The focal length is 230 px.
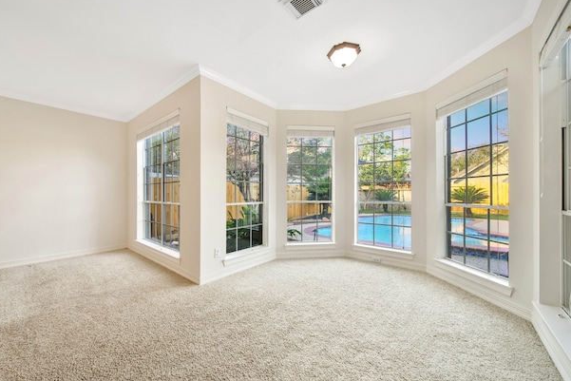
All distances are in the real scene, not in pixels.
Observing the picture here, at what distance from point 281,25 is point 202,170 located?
70.3 inches

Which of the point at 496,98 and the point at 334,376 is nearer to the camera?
the point at 334,376

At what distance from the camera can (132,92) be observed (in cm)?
351

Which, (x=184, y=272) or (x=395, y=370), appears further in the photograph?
(x=184, y=272)

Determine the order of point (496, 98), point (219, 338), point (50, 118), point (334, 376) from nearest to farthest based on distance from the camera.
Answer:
1. point (334, 376)
2. point (219, 338)
3. point (496, 98)
4. point (50, 118)

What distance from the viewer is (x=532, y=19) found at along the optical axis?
2056 mm

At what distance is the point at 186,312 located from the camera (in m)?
2.19

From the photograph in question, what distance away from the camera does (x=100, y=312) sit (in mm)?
2164

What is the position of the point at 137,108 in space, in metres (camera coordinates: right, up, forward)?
(-2.67, 1.47, 4.16)

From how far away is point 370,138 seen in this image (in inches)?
155

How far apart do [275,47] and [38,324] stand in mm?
3358

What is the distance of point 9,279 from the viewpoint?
2.92 m

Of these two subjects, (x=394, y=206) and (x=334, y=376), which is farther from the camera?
(x=394, y=206)

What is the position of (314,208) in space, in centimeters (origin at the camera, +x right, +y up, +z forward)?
(51, -32, 415)

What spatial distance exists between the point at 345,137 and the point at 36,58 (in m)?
4.19

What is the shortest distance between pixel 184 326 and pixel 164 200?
8.29ft

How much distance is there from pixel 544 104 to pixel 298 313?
8.81ft

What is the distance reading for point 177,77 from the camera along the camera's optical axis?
122 inches

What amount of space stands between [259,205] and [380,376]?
275 centimetres

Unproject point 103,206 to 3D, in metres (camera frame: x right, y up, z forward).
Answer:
(-3.43, -0.30, 4.33)

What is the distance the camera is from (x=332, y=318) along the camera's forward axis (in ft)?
6.90

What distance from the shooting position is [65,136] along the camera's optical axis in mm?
3920

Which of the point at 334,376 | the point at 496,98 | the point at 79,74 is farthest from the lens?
the point at 79,74
